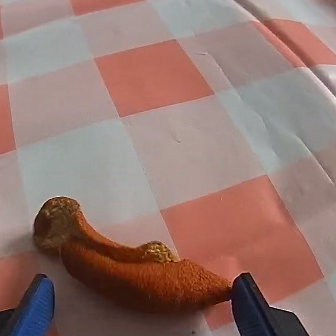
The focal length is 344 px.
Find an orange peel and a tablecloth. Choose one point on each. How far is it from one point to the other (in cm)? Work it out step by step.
Orange peel: pixel (138, 271), depth ≈ 12.5 cm
Tablecloth: pixel (144, 83), depth ≈ 19.1 cm
Gap in the image plane ≈ 9.3 cm
Depth gap = 19.1 - 12.5 = 6.6 cm
Straight-line distance = √(gap in the image plane² + depth gap²) = √(9.3² + 6.6²) = 11.4 cm
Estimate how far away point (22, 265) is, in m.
0.14
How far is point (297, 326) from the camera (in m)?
0.08
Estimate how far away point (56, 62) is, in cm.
20.2
